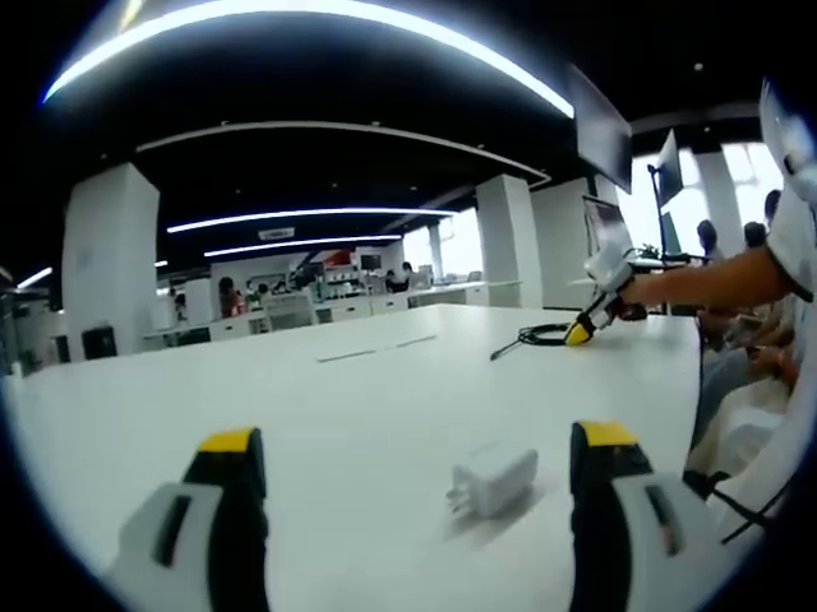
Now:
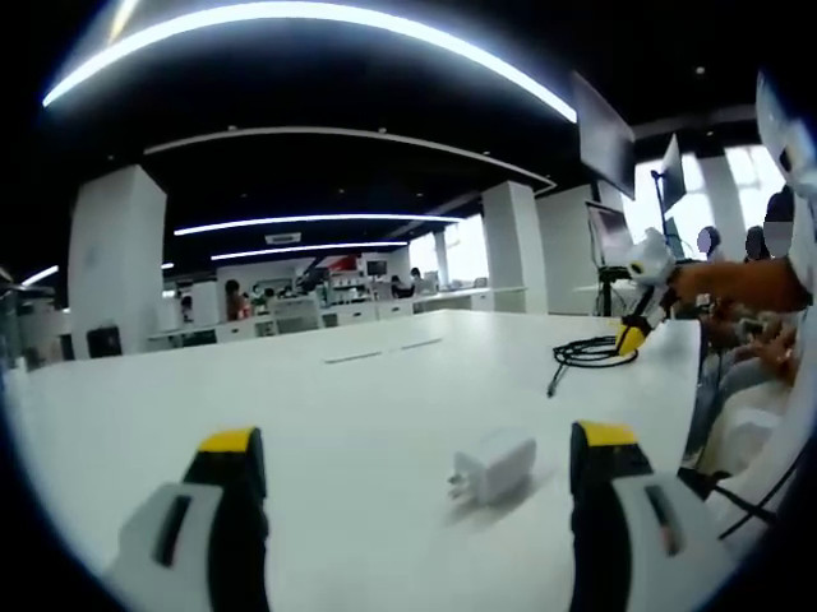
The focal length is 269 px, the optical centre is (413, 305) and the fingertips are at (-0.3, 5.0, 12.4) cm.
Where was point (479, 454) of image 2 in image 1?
[478, 467]
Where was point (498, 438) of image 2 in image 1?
[498, 448]
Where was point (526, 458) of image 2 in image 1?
[527, 469]
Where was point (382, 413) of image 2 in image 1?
[376, 417]
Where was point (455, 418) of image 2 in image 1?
[452, 422]
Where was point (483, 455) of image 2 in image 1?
[482, 469]
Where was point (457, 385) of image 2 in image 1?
[453, 386]
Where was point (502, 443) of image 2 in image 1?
[502, 454]
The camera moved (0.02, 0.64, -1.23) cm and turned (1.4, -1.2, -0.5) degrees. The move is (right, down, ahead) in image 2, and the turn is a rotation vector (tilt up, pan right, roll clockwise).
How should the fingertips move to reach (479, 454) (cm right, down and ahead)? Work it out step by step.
In image 1: (478, 467)
Lens distortion: too large to triangulate
Depth ≈ 13.9 cm
Right of the camera ≈ 3.9 cm
Down from the camera ≈ 8.9 cm
From the fingertips = (right, down, depth) - fingertips = (3.9, 8.9, 13.9) - (-0.3, 5.0, 12.4) = (4.2, 3.9, 1.5) cm
Is that point where the fingertips would close? no
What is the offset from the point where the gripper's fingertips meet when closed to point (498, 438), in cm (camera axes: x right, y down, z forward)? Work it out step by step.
In image 1: (498, 448)
Lens distortion: too large to triangulate
Depth ≈ 15.2 cm
Right of the camera ≈ 5.5 cm
Down from the camera ≈ 8.6 cm
From the fingertips = (right, down, depth) - fingertips = (5.5, 8.6, 15.2) - (-0.3, 5.0, 12.4) = (5.8, 3.6, 2.8) cm
Is that point where the fingertips would close? no
